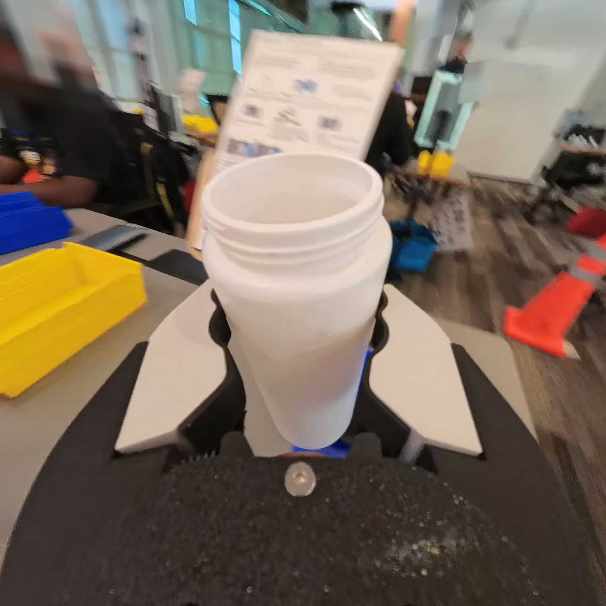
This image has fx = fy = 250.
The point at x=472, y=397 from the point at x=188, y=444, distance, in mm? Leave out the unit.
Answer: 75
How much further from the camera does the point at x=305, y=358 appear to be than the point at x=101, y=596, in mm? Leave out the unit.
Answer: 69
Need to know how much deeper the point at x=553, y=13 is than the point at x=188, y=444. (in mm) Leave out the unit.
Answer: 3878
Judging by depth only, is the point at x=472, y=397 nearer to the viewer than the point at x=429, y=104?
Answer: Yes
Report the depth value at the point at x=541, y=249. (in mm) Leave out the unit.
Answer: 2673
